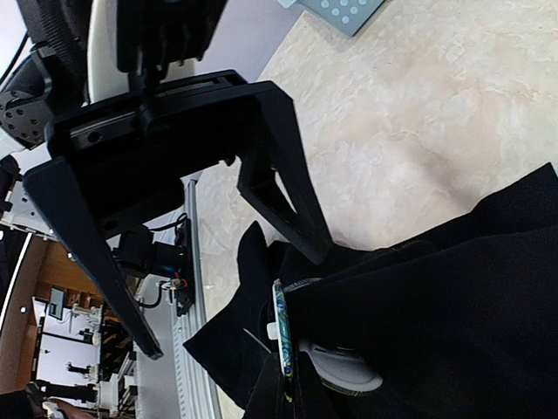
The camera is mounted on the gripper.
Give an estimate of the distance between the point at (112, 278) and the point at (430, 345). Report lengths in cm. No need to be exact. Tell me briefly.
Roughly 14 centimetres in a straight line.
How far does the point at (420, 84) lie from the point of view of this shot? Report lengths in cm. No need to be exact. Tell me briefly.
20 centimetres, roughly.
Can you estimate how far the point at (187, 363) is from the point at (406, 72)? Report lengths in cm. No need to be exact. Tell me briefly.
Just about 48 centimetres.
I'm trying to tell which is farther from the camera, the point at (191, 314) or the point at (406, 72). Tell me briefly.
The point at (191, 314), I'd say.
Distance between the point at (405, 61) and the point at (420, 84) please
Report lengths in cm. No need to be exact. Tell me briefly.
Approximately 3 centimetres.
